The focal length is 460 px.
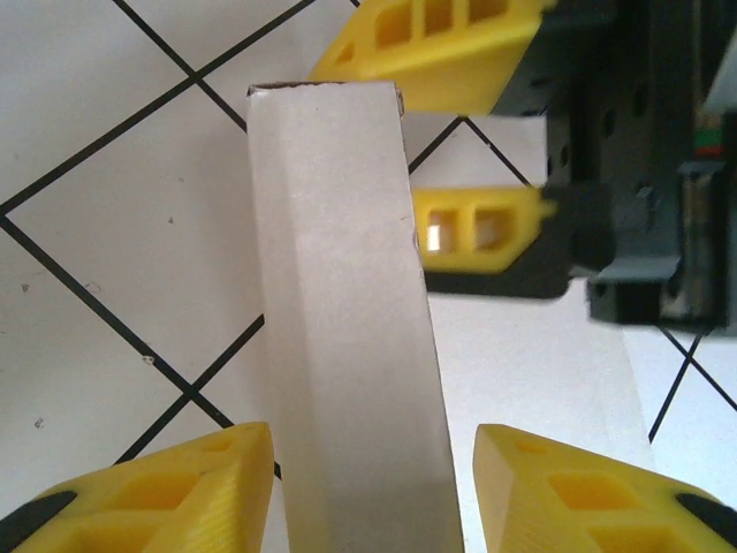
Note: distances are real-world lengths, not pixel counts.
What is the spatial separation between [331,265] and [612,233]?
0.062 metres

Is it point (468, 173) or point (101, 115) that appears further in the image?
point (468, 173)

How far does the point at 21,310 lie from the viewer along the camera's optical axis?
0.169 m

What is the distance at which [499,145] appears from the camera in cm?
26.0

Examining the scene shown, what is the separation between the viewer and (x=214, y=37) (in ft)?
0.710

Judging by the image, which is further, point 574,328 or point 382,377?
point 574,328

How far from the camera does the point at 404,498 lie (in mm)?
83

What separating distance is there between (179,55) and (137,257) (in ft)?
0.319

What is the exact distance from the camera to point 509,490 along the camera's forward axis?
0.073 metres

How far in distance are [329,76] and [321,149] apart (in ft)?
0.167

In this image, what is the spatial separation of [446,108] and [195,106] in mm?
122

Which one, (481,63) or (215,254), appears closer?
(481,63)

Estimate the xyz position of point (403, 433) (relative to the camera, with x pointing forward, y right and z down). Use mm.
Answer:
(84, 7, 29)

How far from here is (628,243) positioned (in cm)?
9.7

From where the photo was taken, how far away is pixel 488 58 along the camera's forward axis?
115 millimetres

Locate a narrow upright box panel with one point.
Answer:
[344,287]

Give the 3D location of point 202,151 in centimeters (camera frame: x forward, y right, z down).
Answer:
(20.3, -7.4, -5.7)

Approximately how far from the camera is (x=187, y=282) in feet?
0.624
